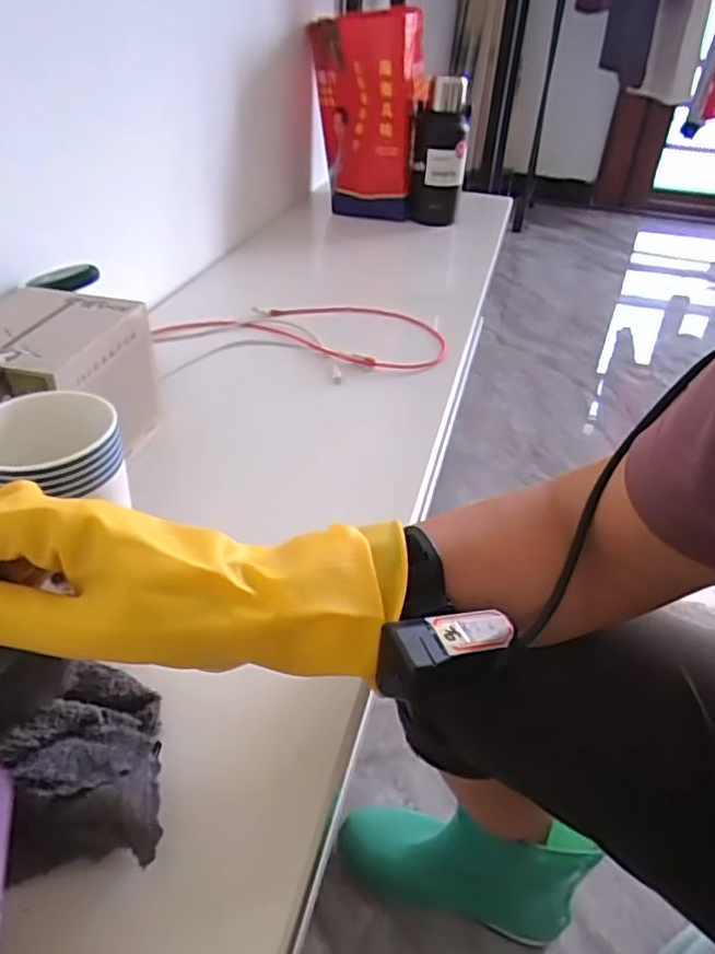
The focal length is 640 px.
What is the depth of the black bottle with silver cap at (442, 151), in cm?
122.9
